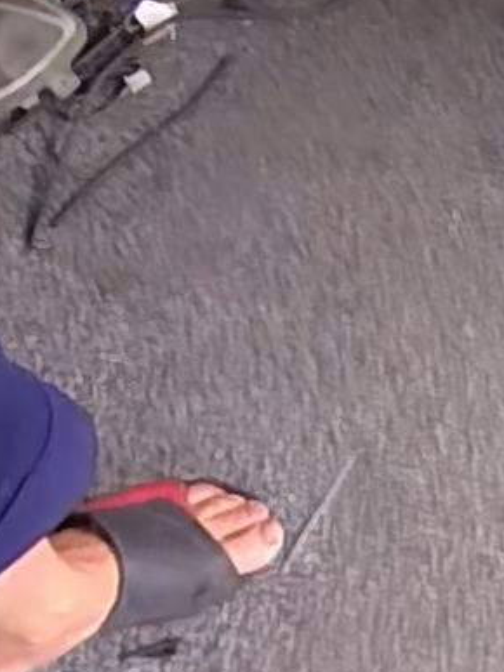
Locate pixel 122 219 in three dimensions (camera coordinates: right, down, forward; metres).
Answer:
(-0.107, -0.097, 0.968)

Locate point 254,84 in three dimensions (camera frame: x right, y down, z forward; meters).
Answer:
(0.002, -0.227, 1.035)

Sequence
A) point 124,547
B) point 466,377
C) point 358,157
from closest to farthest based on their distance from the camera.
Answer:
point 124,547 → point 466,377 → point 358,157

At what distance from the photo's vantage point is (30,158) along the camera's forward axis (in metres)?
1.005

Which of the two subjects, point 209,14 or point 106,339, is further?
point 209,14

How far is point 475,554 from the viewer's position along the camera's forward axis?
32.46 inches

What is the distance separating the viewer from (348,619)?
811 millimetres

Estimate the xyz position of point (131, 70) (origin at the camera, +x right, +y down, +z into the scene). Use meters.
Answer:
(-0.108, -0.237, 1.026)

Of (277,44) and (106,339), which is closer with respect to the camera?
(106,339)

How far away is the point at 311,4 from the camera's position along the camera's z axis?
1.079 metres

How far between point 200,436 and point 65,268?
0.605ft

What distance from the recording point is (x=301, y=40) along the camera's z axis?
105.6 cm

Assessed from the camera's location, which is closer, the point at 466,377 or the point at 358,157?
the point at 466,377

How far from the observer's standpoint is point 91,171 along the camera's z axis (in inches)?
39.13

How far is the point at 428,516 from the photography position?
2.756 feet

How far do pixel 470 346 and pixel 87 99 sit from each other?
15.74 inches

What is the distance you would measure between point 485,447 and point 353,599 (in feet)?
0.482

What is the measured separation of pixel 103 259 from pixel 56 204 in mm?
74

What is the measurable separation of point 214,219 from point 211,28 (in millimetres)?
215

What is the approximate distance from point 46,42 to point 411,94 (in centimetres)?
32.1

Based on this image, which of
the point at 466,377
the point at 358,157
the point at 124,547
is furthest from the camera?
the point at 358,157

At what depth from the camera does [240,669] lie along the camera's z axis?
0.793 m

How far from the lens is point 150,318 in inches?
36.54
